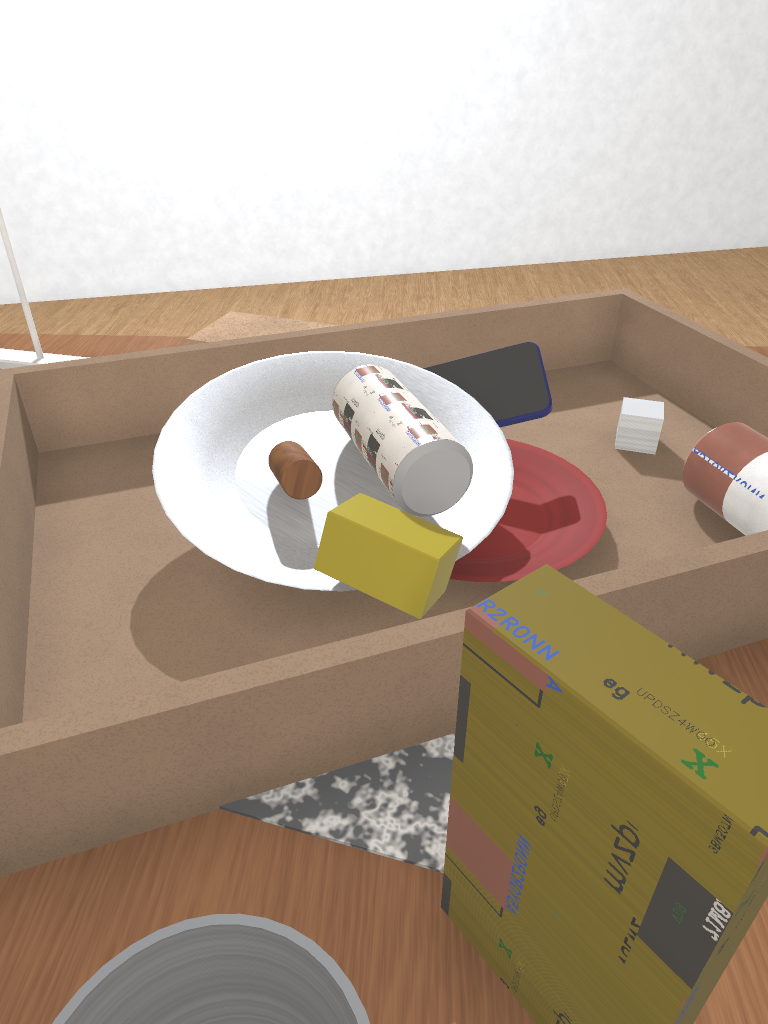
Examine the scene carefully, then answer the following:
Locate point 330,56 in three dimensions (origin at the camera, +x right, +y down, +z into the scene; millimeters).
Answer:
(-238, -2024, 3193)

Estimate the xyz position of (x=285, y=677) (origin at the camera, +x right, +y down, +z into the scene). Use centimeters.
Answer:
(-4.2, 7.1, 31.0)

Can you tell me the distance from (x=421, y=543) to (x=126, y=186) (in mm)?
3481

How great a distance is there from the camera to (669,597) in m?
0.375

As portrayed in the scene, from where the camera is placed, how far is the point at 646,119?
367.7 centimetres

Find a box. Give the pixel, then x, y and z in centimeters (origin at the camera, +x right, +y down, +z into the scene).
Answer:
(387, 554), at (0.2, 2.3, 38.2)

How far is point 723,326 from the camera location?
3172 mm

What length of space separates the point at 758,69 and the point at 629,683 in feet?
15.009

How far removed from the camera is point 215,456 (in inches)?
20.11

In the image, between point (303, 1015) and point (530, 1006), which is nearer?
point (303, 1015)

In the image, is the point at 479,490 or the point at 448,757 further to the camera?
the point at 479,490

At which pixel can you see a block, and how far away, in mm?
(639, 425), 598 mm

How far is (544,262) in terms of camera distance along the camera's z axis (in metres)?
3.976

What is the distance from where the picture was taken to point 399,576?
0.382 meters

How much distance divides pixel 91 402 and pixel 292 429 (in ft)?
0.620

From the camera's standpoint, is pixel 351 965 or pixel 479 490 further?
pixel 479 490

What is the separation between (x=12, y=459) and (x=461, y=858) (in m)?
0.402

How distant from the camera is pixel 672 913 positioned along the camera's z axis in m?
0.179

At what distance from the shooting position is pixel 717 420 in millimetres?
644
